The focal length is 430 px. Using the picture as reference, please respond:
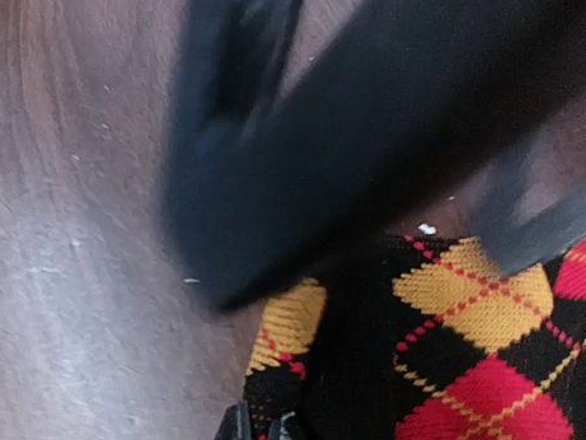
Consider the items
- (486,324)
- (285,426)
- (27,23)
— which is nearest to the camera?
(285,426)

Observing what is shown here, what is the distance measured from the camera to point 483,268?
4.63 inches

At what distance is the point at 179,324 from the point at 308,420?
4.0cm

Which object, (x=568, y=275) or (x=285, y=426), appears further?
(x=568, y=275)

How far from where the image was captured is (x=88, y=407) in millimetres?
93

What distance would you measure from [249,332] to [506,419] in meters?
0.08

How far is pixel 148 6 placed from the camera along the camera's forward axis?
14.7cm

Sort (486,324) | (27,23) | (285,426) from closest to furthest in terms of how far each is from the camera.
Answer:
(285,426) < (486,324) < (27,23)

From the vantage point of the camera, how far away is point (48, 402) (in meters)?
0.09

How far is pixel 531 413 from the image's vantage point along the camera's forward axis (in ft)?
0.34

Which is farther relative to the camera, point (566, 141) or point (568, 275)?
point (566, 141)

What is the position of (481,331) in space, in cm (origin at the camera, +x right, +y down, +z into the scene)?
(5.3, 3.2, 11.2)

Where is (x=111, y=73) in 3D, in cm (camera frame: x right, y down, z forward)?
(-6.2, -5.0, 13.2)

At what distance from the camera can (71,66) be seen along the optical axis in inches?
5.16

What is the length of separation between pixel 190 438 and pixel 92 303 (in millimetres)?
43

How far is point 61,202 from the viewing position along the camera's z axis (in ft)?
0.37

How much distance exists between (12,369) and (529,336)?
144 mm

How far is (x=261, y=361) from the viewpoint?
0.10m

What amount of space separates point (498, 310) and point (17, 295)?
13.5cm

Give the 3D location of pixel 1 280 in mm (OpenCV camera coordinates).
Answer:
(-80, 18, 100)

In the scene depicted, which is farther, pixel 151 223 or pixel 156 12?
pixel 156 12

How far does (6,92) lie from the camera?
12.3cm

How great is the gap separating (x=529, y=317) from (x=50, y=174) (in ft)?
0.49
